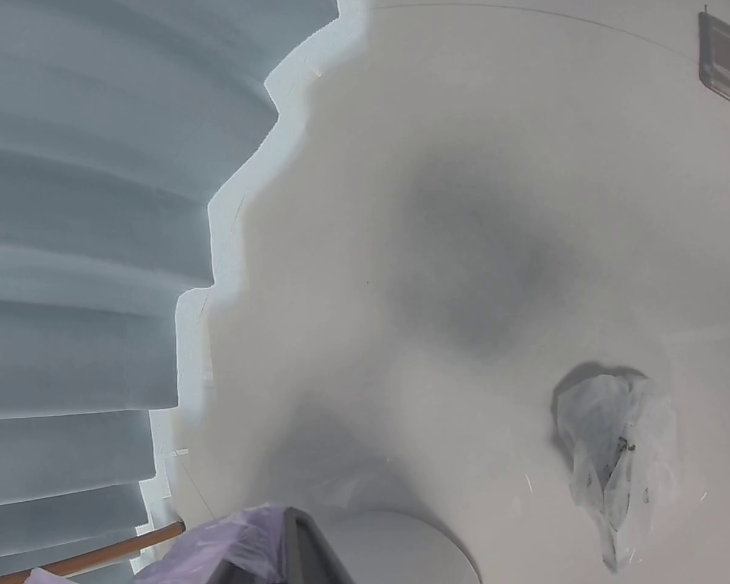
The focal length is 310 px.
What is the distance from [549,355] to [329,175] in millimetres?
288

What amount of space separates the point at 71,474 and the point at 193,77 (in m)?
0.600

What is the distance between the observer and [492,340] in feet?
0.848

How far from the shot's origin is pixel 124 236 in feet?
1.003

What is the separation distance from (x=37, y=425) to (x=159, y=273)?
328 mm

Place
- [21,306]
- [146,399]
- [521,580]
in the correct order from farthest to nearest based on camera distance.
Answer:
[146,399]
[21,306]
[521,580]

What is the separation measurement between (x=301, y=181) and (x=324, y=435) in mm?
303

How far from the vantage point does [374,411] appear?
29.7 cm

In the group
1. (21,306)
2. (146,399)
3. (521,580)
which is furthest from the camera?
(146,399)

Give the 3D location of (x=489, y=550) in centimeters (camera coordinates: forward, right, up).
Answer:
(21.6, 12.2, -21.1)

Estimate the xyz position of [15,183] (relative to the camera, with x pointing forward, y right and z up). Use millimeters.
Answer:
(198, -339, 138)

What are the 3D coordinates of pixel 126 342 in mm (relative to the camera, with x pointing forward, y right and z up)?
(372, -343, -62)

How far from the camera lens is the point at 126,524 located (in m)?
0.419

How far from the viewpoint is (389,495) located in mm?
271

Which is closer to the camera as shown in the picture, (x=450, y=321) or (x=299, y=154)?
(x=450, y=321)

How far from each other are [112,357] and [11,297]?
6.52 inches

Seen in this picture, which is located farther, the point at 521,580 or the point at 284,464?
the point at 284,464

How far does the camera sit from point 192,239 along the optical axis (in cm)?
39.5

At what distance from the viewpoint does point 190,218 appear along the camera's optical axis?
402mm

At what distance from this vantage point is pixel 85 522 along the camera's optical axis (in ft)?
1.137

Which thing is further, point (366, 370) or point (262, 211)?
point (262, 211)

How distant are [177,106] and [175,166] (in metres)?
0.082

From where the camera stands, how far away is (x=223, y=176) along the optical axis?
1.351 ft
